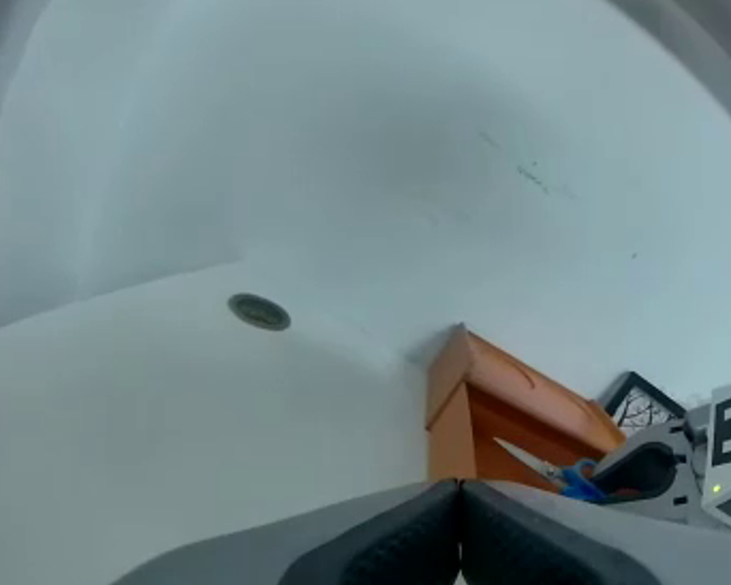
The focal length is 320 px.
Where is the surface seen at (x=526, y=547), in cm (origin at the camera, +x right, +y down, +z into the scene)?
(3.7, 6.4, 5.9)

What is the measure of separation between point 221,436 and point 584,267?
43.7cm

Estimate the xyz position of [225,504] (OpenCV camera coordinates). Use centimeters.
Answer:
(-8.4, 11.4, 16.0)

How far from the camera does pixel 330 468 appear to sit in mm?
216

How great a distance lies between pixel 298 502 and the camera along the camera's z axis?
0.589ft

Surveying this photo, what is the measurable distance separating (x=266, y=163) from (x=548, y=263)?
39.6cm

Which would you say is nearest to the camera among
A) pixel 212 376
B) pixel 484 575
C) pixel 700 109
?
pixel 484 575

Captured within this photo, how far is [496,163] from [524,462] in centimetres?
35.2

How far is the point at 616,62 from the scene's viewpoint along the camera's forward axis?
30.9 cm

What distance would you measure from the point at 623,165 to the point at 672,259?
15.9 cm

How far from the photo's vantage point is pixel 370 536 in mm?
66

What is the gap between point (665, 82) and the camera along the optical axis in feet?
0.962

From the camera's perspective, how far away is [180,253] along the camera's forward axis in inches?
19.15

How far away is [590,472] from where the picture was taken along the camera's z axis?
0.222 meters

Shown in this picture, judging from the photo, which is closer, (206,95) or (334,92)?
(334,92)

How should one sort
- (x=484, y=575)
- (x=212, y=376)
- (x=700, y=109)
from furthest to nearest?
(x=700, y=109) → (x=212, y=376) → (x=484, y=575)

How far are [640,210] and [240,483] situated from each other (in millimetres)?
524

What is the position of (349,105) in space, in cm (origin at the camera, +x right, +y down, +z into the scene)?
(-2.9, -23.8, 39.8)

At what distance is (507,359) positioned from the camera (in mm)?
389

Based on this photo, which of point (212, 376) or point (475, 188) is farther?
point (475, 188)

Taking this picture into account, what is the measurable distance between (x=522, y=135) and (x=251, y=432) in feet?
1.398

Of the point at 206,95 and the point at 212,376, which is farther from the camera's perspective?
the point at 206,95

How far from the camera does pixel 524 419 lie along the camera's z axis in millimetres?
280
